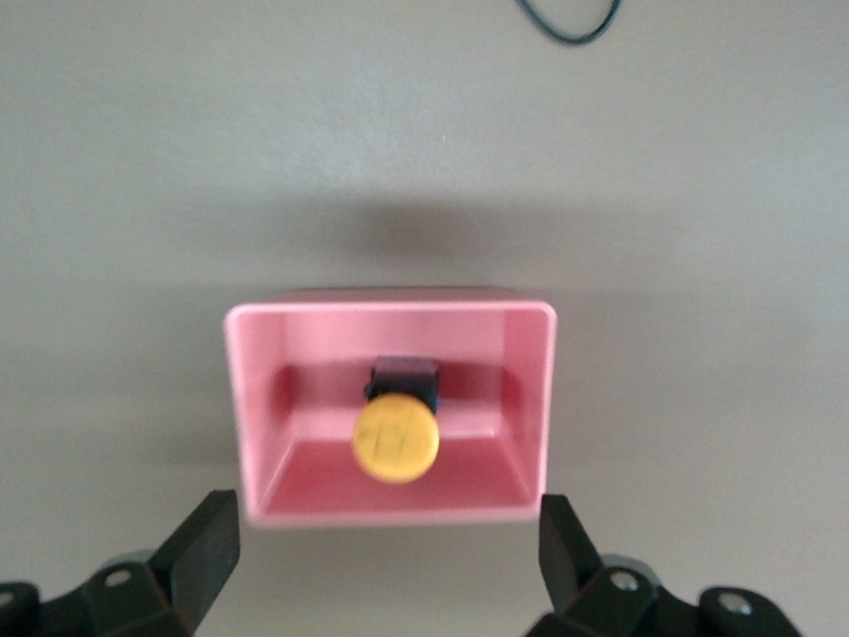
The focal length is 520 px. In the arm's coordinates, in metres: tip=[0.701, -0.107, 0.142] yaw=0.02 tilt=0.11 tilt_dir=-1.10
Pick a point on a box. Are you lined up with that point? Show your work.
Box: pixel (254, 398)
Where the gripper would land: (394, 427)
Gap right in the picture ≈ -0.066 m
Gap up in the picture ≈ 0.006 m
Picture right, in the arm's axes = (cos(yaw), sin(yaw)) = (cos(0.02), sin(0.02)) = (1.000, 0.020)
Picture up, in the arm's axes = (-sin(yaw), cos(yaw)) = (-0.020, 1.000)
Move = gap right · picture right + gap up · picture up = -0.066 · (1.000, 0.020) + 0.006 · (-0.020, 1.000) = (-0.066, 0.005) m
Target = tip + move = (0.701, -0.107) + (-0.066, 0.005) = (0.635, -0.102) m
Distance to move = √((-0.066)² + 0.005²) = 0.066 m
Lined up (within 0.02 m)? 0.066 ≥ 0.02, so no
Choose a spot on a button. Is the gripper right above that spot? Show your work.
Button: pixel (394, 441)
Where the gripper would land: (394, 427)
Gap right in the picture ≈ -0.001 m
Gap up in the picture ≈ -0.007 m
Picture right, in the arm's axes = (cos(yaw), sin(yaw)) = (cos(0.02), sin(0.02)) = (1.000, 0.020)
Picture up, in the arm's axes = (-sin(yaw), cos(yaw)) = (-0.020, 1.000)
Move = gap right · picture right + gap up · picture up = -0.001 · (1.000, 0.020) + (-0.007) · (-0.020, 1.000) = (-0.001, -0.007) m
Target = tip + move = (0.701, -0.107) + (-0.001, -0.007) = (0.700, -0.114) m
Distance to move = √((-0.001)² + (-0.007)²) = 0.007 m
Lined up (within 0.02 m)? 0.007 < 0.02, so yes
